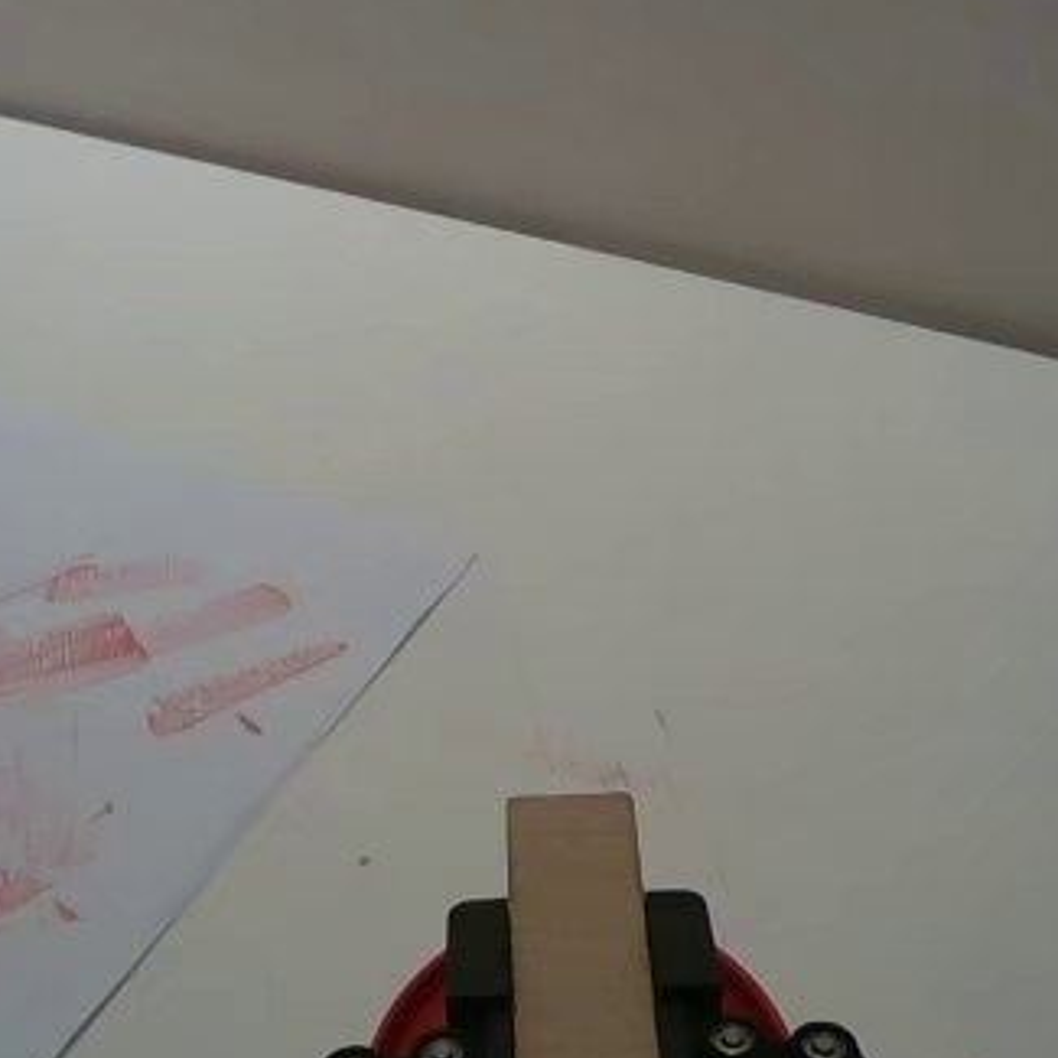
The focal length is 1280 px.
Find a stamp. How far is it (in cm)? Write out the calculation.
Pixel: (577, 935)
Endpoints: (513, 998), (652, 990)
Apparent size = √((652 - 513)² + (998 - 990)²) = 139 px
Actual size ≈ 1.6 cm
Distance = focal length × actual size / apparent size = 1280 × 1.6 / 139 = 14.7 cm
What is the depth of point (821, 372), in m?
0.34
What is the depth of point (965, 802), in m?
0.24
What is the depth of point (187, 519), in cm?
29.6
